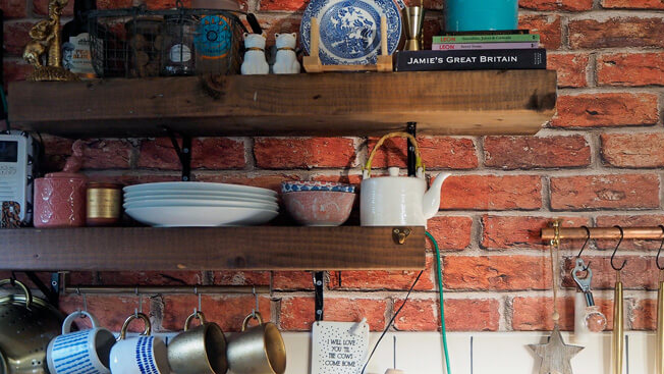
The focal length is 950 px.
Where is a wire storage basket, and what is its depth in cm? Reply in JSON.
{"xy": [166, 41], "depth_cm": 168.8}
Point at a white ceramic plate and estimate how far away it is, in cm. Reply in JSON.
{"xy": [201, 204], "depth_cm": 162.4}
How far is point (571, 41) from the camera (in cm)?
187.0
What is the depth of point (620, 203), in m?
1.863
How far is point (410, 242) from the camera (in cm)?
161.6
